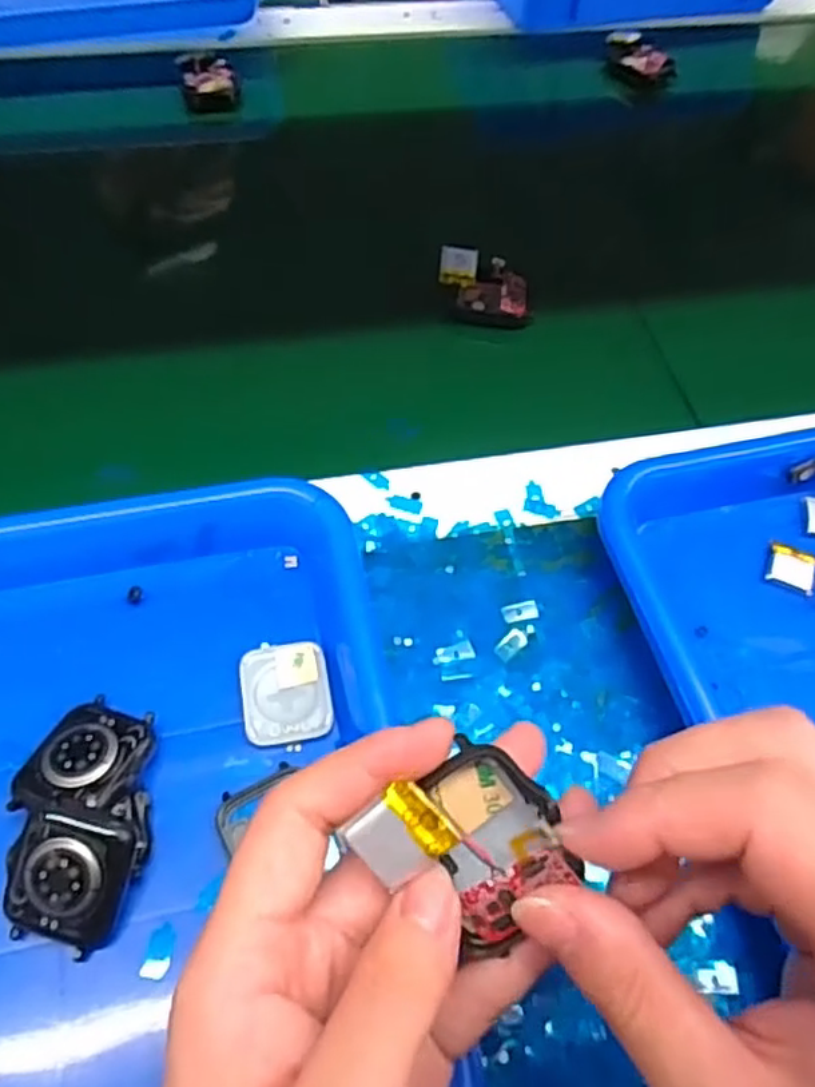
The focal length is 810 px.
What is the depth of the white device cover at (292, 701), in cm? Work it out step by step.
Edge pixels: (288, 643), (287, 746)
Actual span ≈ 4.0 cm
Span in the image = √((288 − 287)² + (746 − 643)²) = 103 px
Distance = focal length × actual span ÷ span in the image = 810 × 4.0 ÷ 103 = 31.5 cm
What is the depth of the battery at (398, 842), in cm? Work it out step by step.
Edge pixels: (366, 866), (435, 805)
Actual span ≈ 2.1 cm
Span in the image = √((435 − 366)² + (866 − 805)²) = 92 px
Distance = focal length × actual span ÷ span in the image = 810 × 2.1 ÷ 92 = 18.5 cm
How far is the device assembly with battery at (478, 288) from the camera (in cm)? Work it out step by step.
Edge pixels: (439, 283), (527, 284)
Actual span ≈ 4.8 cm
Span in the image = √((527 − 439)² + (284 − 283)²) = 88 px
Distance = focal length × actual span ÷ span in the image = 810 × 4.8 ÷ 88 = 44.2 cm
